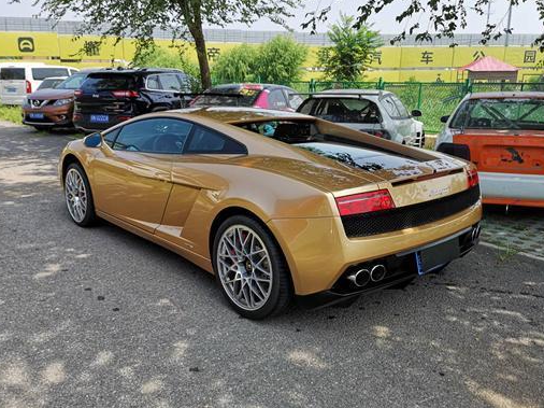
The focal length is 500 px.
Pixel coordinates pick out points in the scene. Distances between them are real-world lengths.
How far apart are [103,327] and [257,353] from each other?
1.05m

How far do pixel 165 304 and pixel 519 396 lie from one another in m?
2.32

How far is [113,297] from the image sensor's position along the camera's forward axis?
12.2 ft

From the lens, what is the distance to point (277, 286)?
10.4ft

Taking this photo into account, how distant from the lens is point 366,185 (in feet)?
9.92

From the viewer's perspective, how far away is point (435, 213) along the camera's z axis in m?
3.35

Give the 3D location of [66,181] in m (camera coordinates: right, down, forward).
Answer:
(-2.31, -0.25, 5.65)

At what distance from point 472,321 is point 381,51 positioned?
5114 cm

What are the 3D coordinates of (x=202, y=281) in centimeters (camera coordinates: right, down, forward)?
(-56, 62, 404)

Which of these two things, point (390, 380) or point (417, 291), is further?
point (417, 291)

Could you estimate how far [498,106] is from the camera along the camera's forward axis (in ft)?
20.1

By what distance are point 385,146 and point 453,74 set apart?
47620 millimetres

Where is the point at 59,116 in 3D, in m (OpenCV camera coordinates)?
(-5.62, -2.30, 13.31)

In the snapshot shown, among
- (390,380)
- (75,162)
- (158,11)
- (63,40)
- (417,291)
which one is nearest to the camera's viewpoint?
(390,380)

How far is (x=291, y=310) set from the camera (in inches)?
139

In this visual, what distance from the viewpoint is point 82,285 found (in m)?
3.90

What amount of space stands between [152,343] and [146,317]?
37cm

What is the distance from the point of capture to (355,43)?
24255mm

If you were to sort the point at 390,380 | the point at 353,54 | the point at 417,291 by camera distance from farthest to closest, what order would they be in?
the point at 353,54 > the point at 417,291 > the point at 390,380

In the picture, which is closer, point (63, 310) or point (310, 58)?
point (63, 310)

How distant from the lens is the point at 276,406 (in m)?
2.52

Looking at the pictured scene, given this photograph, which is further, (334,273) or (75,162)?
(75,162)

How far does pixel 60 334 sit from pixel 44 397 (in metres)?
0.66
